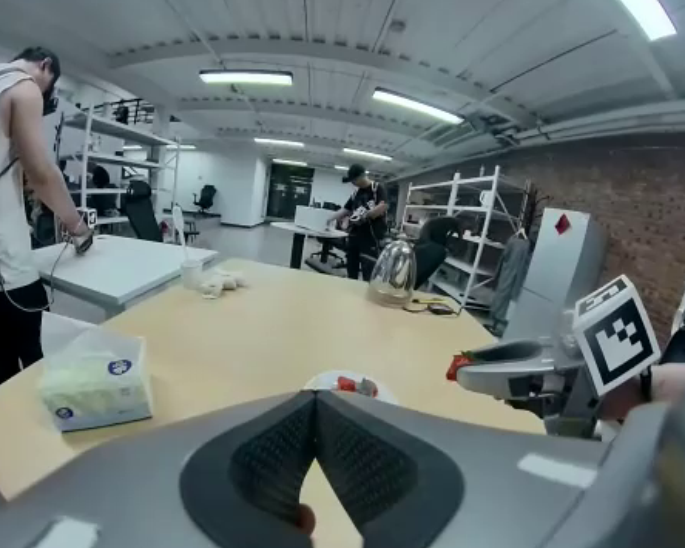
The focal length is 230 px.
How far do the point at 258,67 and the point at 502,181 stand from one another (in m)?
3.43

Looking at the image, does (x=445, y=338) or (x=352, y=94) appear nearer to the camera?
(x=445, y=338)

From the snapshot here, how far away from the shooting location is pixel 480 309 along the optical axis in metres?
3.18

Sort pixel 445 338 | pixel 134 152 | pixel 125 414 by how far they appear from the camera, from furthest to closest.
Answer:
pixel 134 152
pixel 445 338
pixel 125 414

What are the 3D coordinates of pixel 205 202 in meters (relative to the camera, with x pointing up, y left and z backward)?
(1.621, 3.002, -4.519)

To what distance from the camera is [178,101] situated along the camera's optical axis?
118.30 inches

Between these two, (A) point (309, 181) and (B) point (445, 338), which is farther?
(A) point (309, 181)

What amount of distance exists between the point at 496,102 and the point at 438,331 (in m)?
3.18

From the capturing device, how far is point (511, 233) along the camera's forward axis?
2.94 metres

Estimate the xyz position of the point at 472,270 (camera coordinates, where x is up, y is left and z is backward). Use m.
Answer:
(0.046, -1.731, -2.936)

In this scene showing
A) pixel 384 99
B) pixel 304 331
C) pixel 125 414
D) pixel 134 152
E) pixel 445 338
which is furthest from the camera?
pixel 134 152

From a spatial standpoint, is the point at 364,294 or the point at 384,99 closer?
the point at 364,294

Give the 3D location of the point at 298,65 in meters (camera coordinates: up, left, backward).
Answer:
(2.624, 0.467, -2.314)

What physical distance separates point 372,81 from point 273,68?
1.30 metres

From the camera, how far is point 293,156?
466.3 centimetres

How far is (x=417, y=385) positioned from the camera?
0.40m

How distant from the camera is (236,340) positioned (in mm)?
415

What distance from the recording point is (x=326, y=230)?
104.01 inches

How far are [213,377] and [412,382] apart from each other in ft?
1.15

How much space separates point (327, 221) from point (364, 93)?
2.16m

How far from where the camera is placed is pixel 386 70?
6.640 ft

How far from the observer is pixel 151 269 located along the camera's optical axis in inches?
24.42

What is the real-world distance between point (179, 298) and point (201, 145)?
559.5 centimetres
